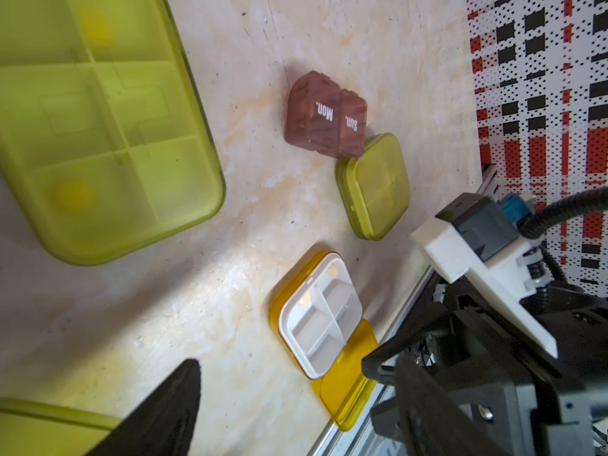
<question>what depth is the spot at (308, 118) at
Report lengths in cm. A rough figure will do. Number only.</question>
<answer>15</answer>
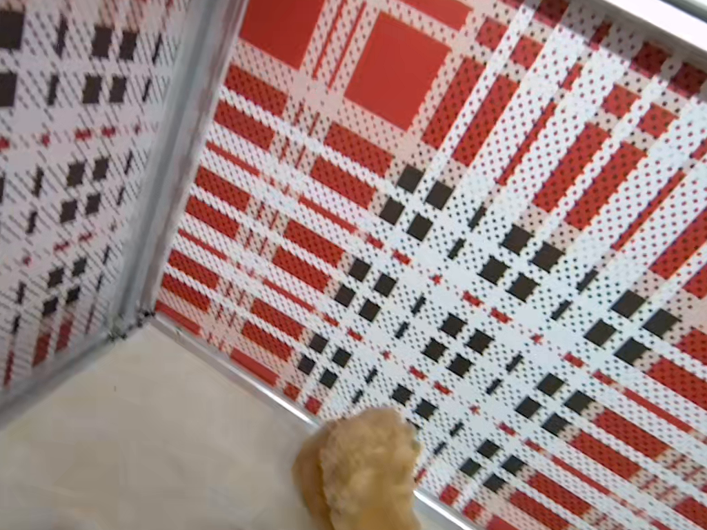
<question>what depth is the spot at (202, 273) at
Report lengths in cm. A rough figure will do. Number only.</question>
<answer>55</answer>
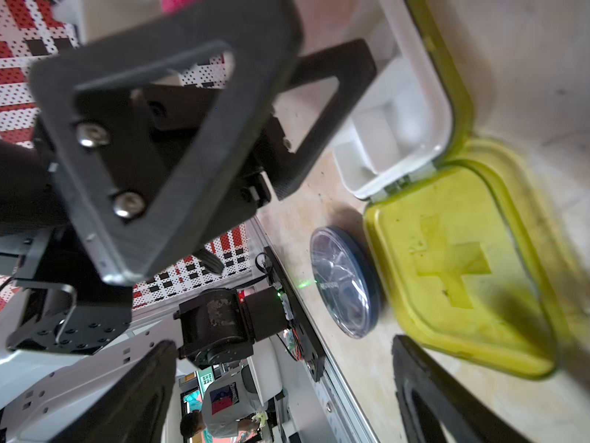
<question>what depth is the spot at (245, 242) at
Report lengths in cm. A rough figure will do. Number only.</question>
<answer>68</answer>
